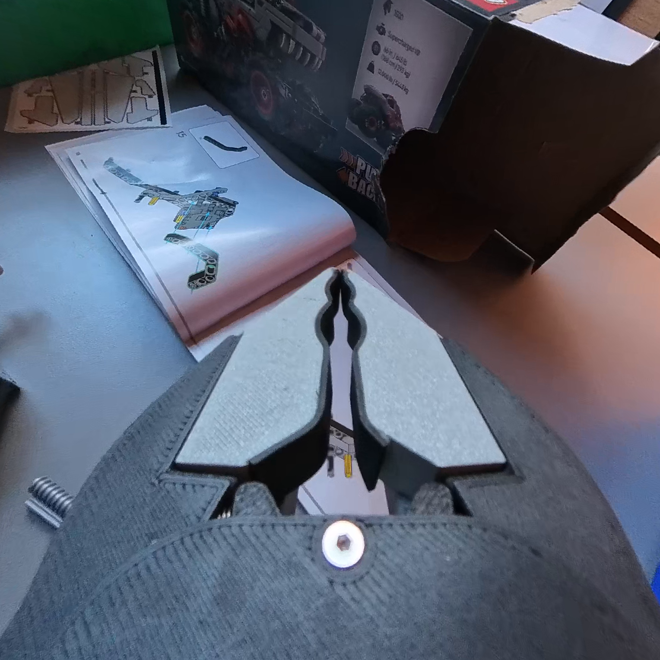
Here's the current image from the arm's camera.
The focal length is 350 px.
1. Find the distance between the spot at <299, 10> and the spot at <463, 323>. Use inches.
9 in
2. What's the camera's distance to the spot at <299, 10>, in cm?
19 cm
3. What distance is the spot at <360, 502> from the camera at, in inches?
7 in
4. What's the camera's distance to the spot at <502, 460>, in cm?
7 cm
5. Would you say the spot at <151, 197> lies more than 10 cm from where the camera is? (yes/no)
yes
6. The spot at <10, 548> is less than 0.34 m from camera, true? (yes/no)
yes
